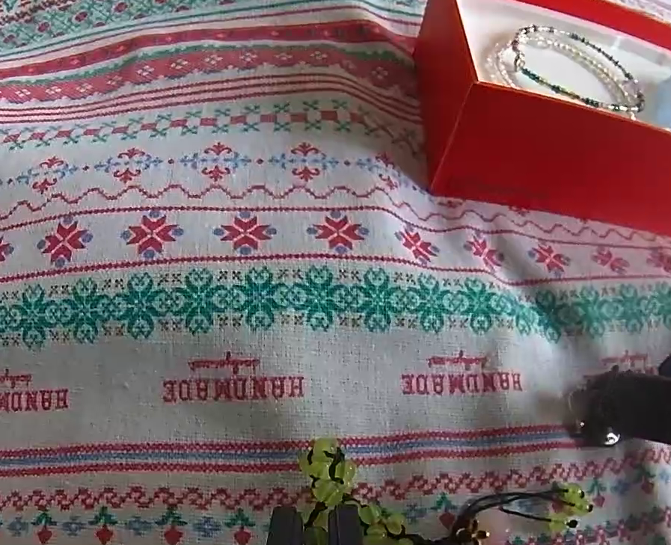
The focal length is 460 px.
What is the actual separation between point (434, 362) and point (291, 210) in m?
0.066

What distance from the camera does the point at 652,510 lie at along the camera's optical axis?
0.147 meters

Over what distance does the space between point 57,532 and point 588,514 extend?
15.9 cm

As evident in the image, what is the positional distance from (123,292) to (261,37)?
148mm

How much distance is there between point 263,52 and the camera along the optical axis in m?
0.227

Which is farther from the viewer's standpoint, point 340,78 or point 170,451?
point 340,78

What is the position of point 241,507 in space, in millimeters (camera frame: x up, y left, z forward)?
(-64, 26, 138)

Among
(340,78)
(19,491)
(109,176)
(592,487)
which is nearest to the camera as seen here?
(19,491)

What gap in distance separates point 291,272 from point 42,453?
0.302ft

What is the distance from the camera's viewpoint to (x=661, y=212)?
20.3cm

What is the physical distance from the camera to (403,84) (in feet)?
0.780

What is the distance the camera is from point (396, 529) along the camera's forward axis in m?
0.137

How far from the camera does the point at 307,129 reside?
0.200 metres

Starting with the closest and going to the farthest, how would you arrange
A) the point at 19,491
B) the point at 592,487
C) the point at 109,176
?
1. the point at 19,491
2. the point at 592,487
3. the point at 109,176

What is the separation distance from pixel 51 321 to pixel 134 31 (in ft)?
0.533

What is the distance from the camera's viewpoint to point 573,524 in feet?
0.465

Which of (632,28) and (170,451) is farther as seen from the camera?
(632,28)

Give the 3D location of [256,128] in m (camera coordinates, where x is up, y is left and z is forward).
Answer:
(0.054, 0.028, 0.198)

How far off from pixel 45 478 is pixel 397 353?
4.41 inches

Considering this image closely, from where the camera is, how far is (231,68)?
0.716 feet

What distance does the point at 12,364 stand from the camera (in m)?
0.147

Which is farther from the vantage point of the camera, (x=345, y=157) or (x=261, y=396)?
(x=345, y=157)

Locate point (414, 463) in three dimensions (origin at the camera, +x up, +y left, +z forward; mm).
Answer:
(-54, -23, 148)
